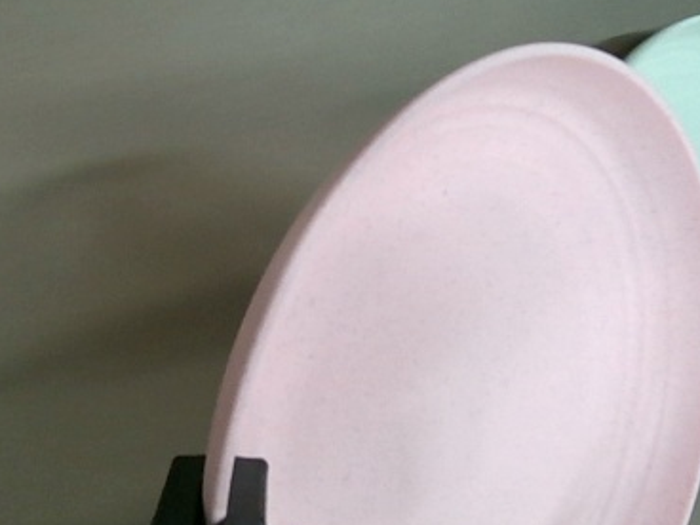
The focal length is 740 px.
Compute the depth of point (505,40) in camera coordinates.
About 0.340 meters.
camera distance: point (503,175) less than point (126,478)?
Yes.
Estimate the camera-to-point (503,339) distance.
About 0.235 meters.
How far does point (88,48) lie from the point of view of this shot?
About 0.250 meters.
